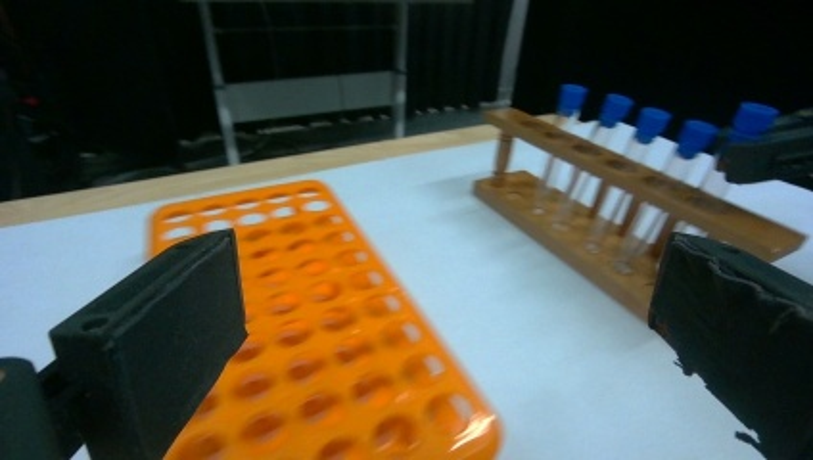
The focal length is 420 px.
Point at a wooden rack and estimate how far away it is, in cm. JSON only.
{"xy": [733, 225], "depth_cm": 22.8}
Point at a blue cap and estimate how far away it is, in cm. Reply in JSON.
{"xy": [698, 131], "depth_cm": 24.1}
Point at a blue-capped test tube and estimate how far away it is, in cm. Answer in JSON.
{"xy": [635, 148], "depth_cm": 27.7}
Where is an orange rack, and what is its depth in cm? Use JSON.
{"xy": [342, 386], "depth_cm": 17.4}
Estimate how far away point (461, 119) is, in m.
2.556
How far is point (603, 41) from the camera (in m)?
1.261
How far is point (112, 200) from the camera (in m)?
0.422
